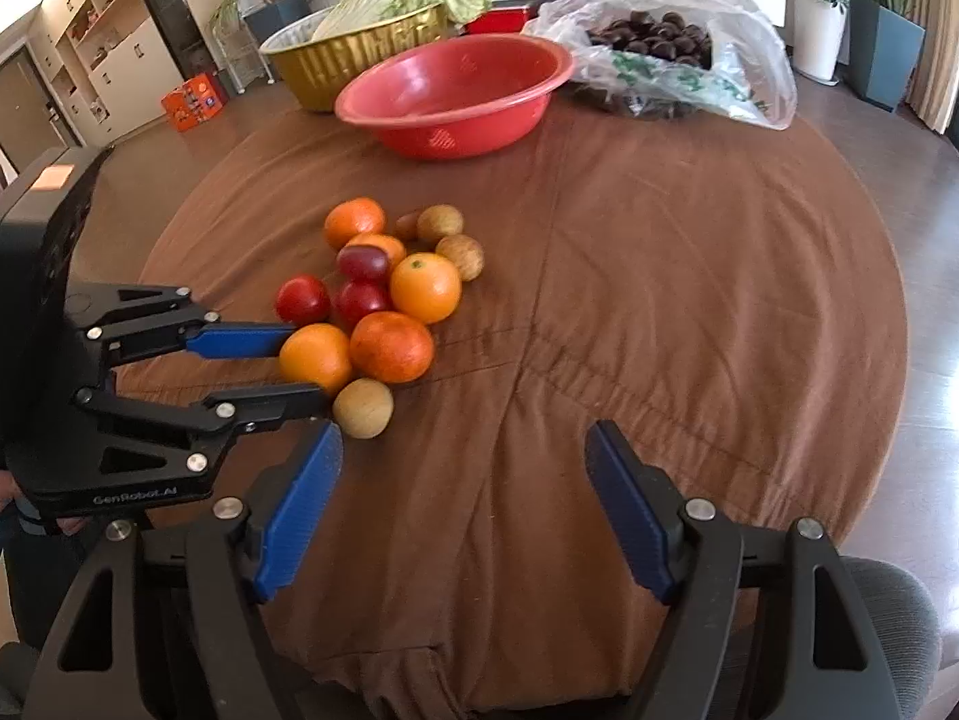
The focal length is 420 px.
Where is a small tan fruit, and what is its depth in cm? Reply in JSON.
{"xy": [461, 249], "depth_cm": 21.7}
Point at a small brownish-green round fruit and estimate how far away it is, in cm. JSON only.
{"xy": [438, 221], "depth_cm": 23.3}
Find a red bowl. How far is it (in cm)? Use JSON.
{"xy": [465, 96], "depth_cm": 36.4}
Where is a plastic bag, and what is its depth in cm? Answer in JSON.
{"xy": [748, 83], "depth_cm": 27.4}
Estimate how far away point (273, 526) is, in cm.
6.7
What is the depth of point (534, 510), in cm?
14.9
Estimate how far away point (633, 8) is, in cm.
32.1
